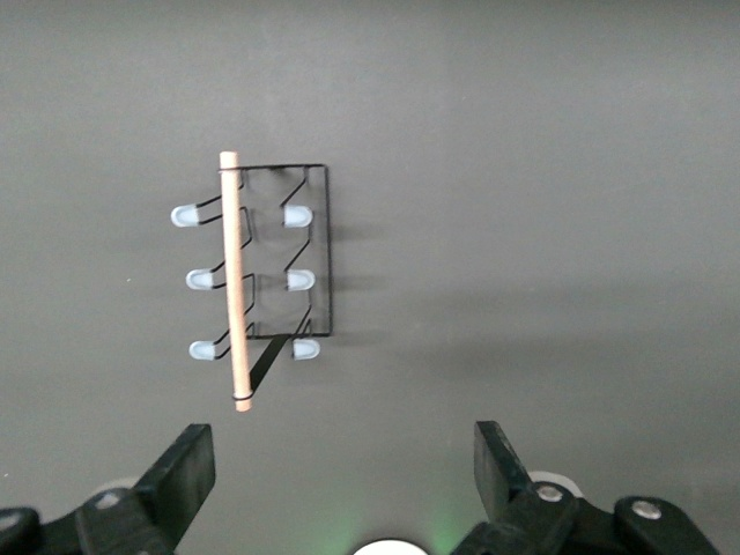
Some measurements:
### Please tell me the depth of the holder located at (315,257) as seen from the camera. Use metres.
Approximately 0.587 m

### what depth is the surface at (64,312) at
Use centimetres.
Approximately 61.0 cm

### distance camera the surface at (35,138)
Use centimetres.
Approximately 55.9 cm

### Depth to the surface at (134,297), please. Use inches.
Approximately 23.8 in

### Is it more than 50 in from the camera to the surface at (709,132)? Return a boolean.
False

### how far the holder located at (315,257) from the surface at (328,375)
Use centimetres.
Approximately 16.7 cm

